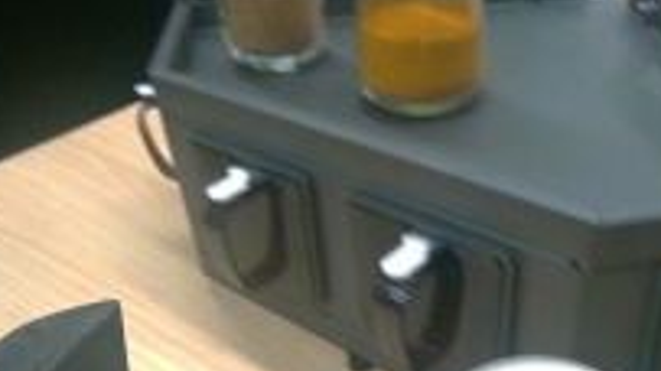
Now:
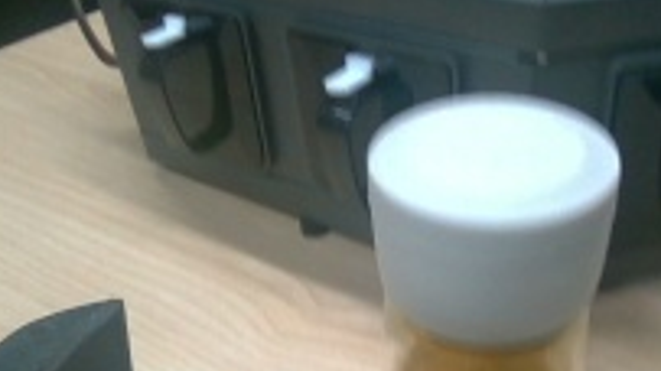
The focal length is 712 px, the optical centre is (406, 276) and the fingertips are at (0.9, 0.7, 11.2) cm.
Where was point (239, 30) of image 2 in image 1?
[300, 190]
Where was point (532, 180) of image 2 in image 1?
out of view
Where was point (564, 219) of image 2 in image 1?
out of view
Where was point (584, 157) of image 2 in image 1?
out of view
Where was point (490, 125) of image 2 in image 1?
out of view
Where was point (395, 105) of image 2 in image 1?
[447, 282]
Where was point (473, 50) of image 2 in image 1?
[527, 248]
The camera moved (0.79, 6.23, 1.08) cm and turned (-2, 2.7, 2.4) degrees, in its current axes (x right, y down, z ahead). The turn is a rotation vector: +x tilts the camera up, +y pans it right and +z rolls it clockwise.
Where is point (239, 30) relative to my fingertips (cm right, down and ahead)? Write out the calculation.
In image 1: (300, 190)
Lens distortion: small
Corrected for the turn = (300, 190) rotated by (2, -2.7, -2.4) degrees = (261, 169)
Shift in y = 169 − 30 = 139 px
Pixels from centre = 169 − 276 = -107 px
Depth = (focal length × move down − pixels from centre × move ahead) ÷ shift = (712 × 6.23 − (-107) × 1.08) ÷ 139 = (4435.76 − (-115.56)) ÷ 139 = 4551.32 ÷ 139 = 32.7 cm
Right of the camera = (x − centre x) × depth ÷ focal length = (239 − 406) × 32.7 ÷ 712 = -7.7 cm
Down from the camera = (y − centre y) × depth ÷ focal length = (30 − 276) × 32.7 ÷ 712 = -11.3 cm
From the fingertips = (right, down, depth) − fingertips = (-7.7, -11.3, 32.7) − (0.9, 0.7, 11.2) = (-8.6, -12.0, 21.5) cm
Would the fingertips close on that exact spot? no
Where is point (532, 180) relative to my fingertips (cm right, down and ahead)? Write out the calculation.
In image 1: out of view, so can't triangulate
Estimated depth ≈ 15.7 cm
Right of the camera = (x − centre x) × depth ÷ focal length = (532 − 406) × 15.7 ÷ 712 = 2.8 cm
Down from the camera = (y − centre y) × depth ÷ focal length = (180 − 276) × 15.7 ÷ 712 = -2.1 cm
From the fingertips = (right, down, depth) − fingertips = (2.8, -2.1, 15.7) − (0.9, 0.7, 11.2) = (1.9, -2.8, 4.5) cm
Would the fingertips close on that exact spot? no
